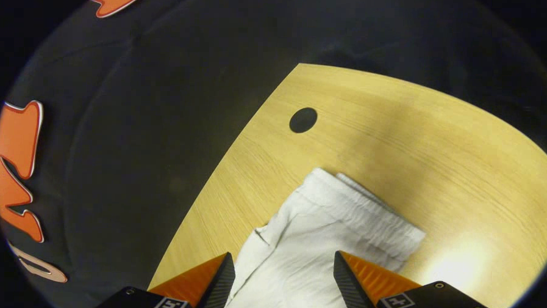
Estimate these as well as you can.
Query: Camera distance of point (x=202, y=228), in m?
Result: 0.363 metres, roughly.
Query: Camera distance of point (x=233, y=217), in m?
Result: Its depth is about 0.319 metres.
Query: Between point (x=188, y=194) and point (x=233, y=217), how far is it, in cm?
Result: Approximately 16.8 centimetres.
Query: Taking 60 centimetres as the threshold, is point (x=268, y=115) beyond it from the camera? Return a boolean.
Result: False
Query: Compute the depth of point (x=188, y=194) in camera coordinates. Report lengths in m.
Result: Roughly 0.421 metres.
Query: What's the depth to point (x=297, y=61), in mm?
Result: Somewhere near 424 millimetres.
